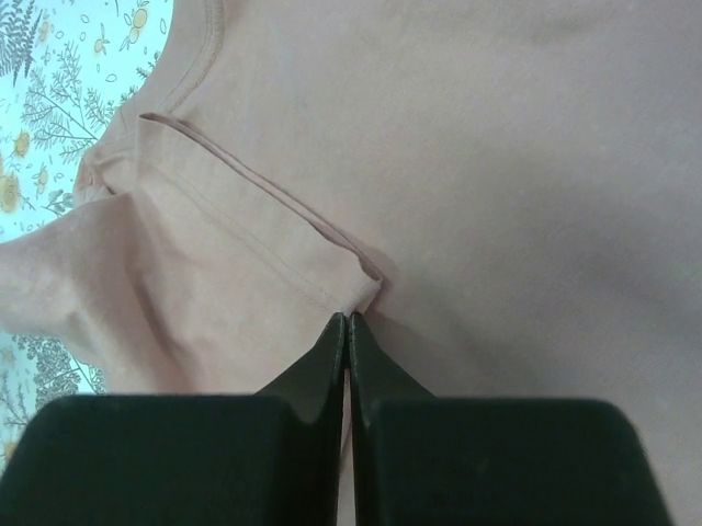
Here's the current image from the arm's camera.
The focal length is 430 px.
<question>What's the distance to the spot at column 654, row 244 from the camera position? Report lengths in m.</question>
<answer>0.116 meters.</answer>
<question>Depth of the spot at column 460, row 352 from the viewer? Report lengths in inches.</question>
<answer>5.6 inches.</answer>
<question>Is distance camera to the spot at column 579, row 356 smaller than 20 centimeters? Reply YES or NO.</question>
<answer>YES.</answer>
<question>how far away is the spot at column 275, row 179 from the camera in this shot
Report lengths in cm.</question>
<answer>18.3 centimeters.</answer>
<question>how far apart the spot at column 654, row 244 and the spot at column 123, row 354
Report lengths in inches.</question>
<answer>7.5 inches.</answer>
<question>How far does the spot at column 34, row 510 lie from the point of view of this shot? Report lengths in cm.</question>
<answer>2.9 centimeters.</answer>
